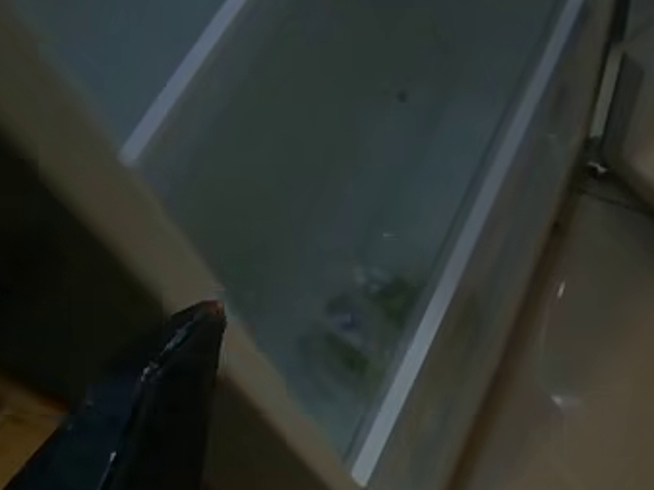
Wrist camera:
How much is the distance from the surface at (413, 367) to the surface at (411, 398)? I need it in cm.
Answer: 2.2
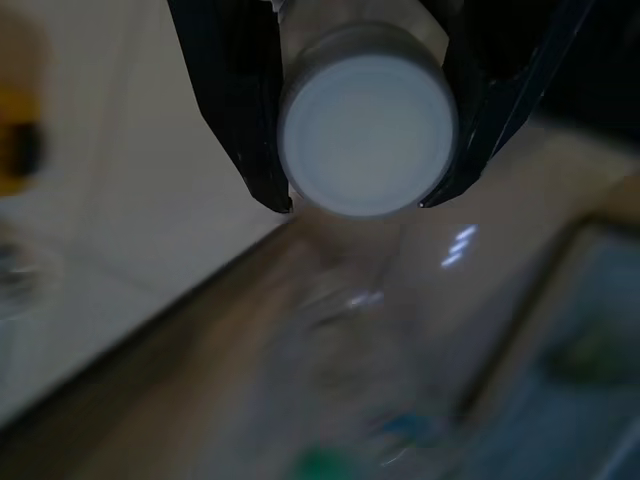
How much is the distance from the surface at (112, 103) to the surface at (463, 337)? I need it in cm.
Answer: 84.3
